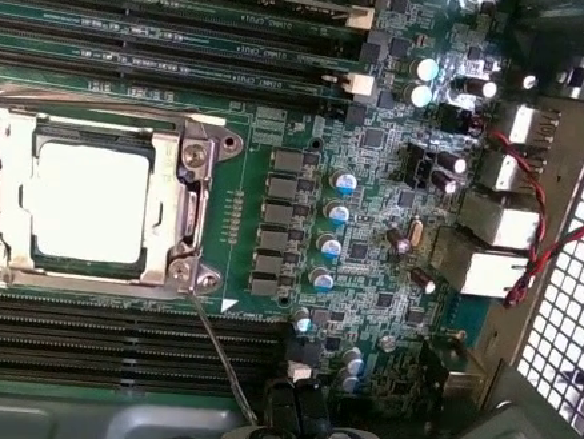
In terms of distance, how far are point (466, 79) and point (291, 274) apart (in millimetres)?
100

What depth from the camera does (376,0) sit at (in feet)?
0.607

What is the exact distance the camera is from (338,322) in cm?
22.7

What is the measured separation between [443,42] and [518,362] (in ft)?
0.400

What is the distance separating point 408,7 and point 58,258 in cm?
15.7

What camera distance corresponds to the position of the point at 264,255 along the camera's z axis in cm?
20.4

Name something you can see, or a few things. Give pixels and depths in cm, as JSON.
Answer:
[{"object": "cpu", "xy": [90, 200], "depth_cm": 18.4}, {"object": "motherboard", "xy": [386, 196], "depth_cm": 21.2}]

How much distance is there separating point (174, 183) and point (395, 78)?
9.0 centimetres

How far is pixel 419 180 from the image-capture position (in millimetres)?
200

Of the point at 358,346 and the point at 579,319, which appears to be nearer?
the point at 579,319

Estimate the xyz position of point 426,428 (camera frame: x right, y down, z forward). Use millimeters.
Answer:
(63, 99, 248)

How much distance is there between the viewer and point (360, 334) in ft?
0.758

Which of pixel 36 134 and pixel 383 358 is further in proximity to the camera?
pixel 383 358

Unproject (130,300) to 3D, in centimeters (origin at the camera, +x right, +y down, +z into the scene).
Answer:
(-6.5, 3.3, 20.7)

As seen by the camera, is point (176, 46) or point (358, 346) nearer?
point (176, 46)

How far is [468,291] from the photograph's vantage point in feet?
0.646

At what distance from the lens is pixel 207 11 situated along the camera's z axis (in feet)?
0.579

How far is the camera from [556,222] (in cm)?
19.0
